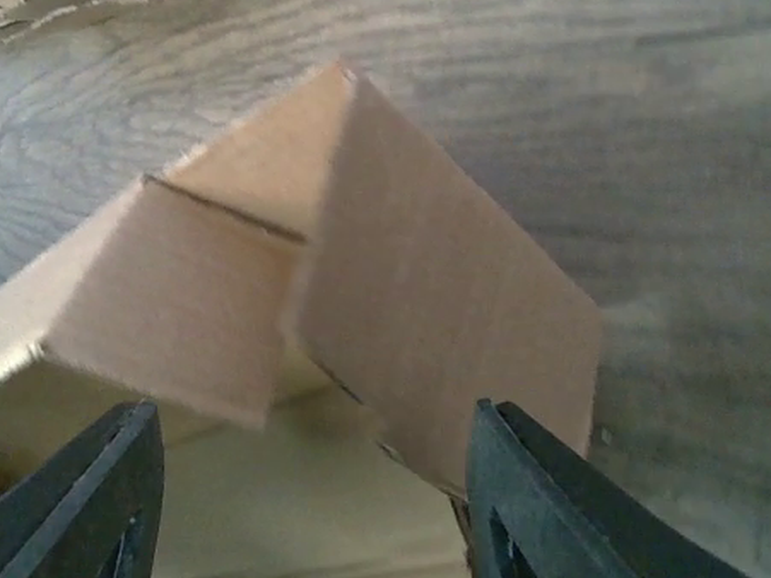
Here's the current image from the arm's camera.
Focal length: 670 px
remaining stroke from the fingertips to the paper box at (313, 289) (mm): 14
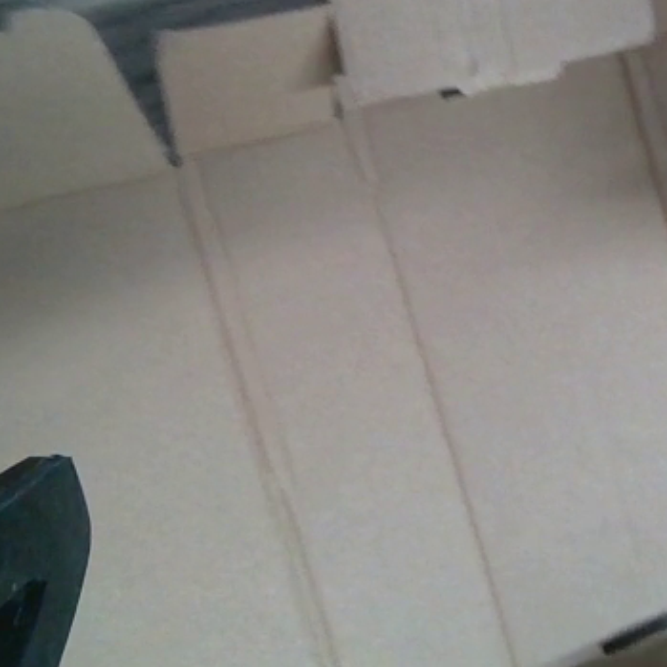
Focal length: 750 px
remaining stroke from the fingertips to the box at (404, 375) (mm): 116
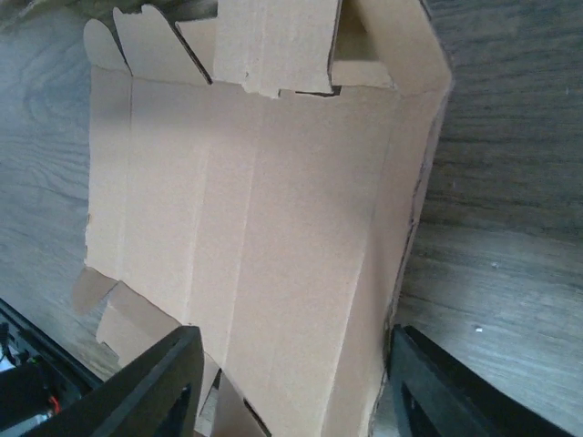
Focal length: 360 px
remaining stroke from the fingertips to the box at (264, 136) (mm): 122
